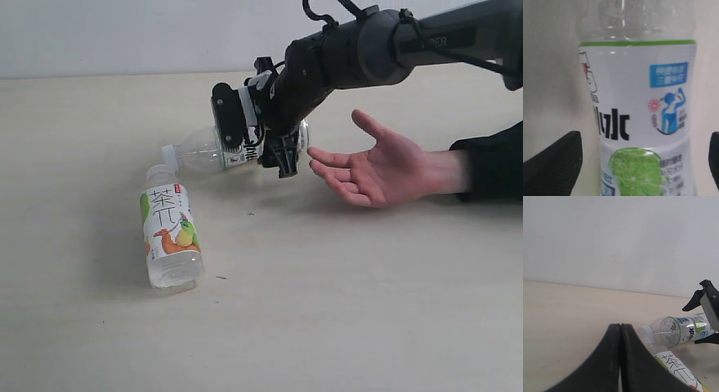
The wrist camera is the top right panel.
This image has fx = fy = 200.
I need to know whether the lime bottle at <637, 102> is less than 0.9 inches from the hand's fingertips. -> no
